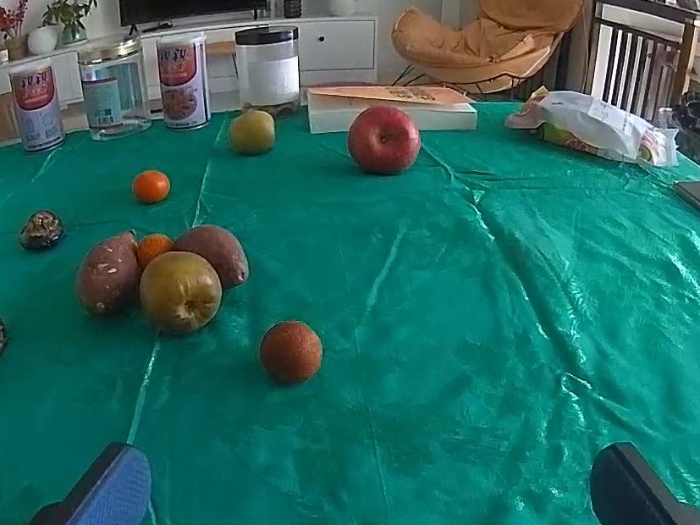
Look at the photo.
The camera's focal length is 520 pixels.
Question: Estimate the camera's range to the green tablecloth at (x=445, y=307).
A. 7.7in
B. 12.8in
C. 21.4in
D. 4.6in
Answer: B

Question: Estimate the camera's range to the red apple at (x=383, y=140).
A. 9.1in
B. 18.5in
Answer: B

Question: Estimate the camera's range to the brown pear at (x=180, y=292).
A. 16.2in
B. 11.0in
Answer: B

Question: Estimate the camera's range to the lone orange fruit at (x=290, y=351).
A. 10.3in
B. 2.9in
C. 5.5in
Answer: A

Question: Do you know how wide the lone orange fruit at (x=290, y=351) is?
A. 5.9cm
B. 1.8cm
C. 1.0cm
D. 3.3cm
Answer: D

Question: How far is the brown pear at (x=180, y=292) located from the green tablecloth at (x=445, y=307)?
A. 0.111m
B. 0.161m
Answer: B

